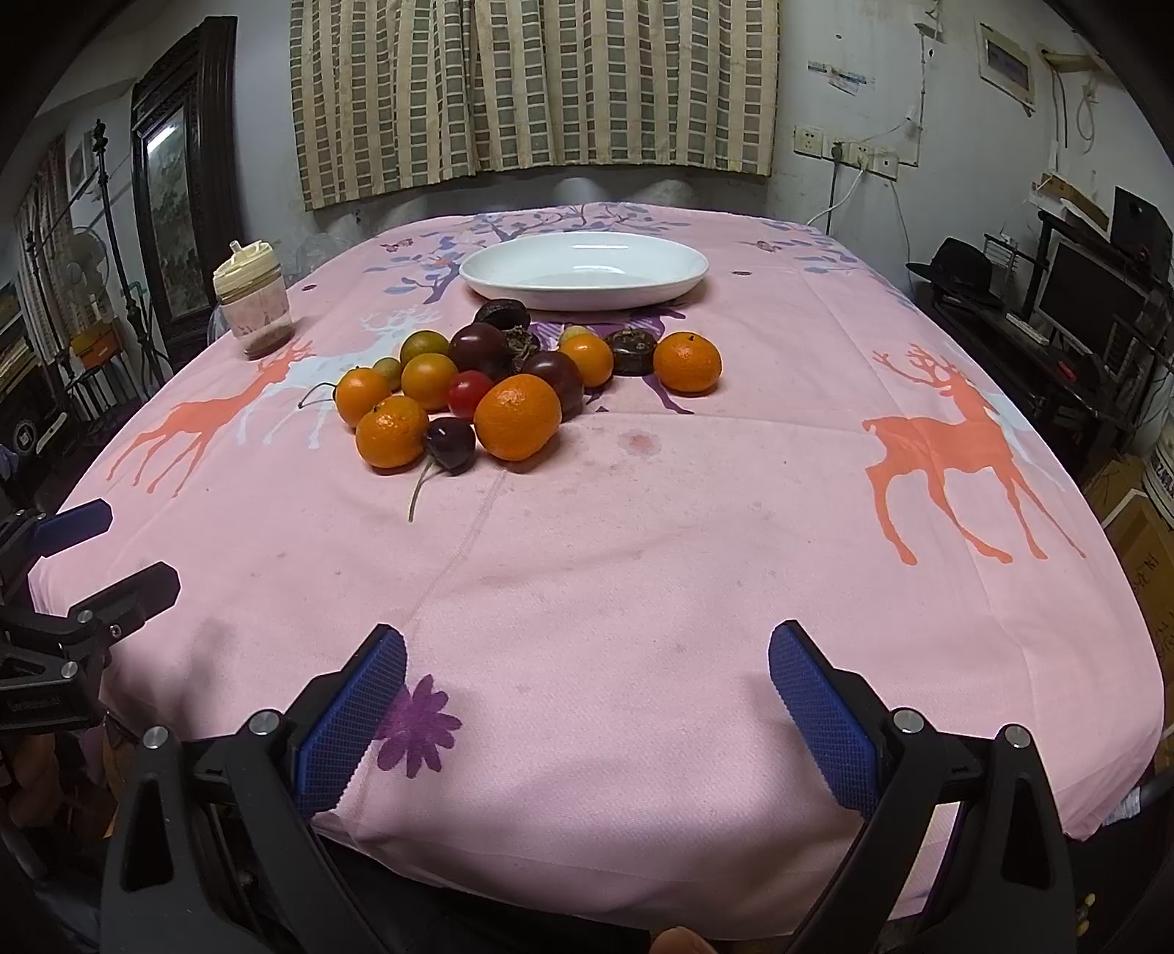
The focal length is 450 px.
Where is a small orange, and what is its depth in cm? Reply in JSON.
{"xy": [519, 415], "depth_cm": 21.0}
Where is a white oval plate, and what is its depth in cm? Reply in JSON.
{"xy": [560, 269], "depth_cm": 47.2}
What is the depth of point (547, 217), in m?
0.699
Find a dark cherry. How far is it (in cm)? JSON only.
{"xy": [556, 369], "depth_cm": 24.4}
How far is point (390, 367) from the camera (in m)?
0.288
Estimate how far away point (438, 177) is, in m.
0.934
